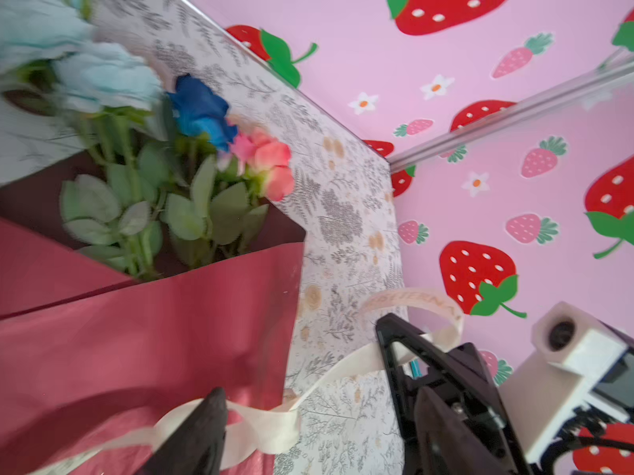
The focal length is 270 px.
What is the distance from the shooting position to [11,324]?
16.0 cm

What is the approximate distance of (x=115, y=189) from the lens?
0.228 meters

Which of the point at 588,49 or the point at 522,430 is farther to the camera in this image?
the point at 588,49

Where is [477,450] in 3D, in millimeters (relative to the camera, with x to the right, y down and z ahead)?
(39, 49, 62)

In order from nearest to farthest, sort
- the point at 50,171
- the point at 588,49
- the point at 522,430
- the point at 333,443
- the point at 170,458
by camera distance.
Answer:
the point at 170,458
the point at 522,430
the point at 50,171
the point at 333,443
the point at 588,49

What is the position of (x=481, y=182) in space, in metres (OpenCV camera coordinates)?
(0.419, -0.129, 0.670)

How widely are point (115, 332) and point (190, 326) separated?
2.03 inches

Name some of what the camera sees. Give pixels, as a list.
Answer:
- ribbon [344,361]

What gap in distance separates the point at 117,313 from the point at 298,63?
1.448ft

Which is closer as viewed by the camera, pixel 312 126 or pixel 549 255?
pixel 312 126

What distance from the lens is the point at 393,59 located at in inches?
18.76

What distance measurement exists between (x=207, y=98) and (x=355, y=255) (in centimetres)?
37.7

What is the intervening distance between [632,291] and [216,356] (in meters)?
0.726

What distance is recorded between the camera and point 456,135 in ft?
2.299

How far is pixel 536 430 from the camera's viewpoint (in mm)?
150

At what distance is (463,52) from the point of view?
0.477m

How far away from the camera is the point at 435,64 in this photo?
497mm

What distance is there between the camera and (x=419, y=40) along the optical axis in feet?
1.468
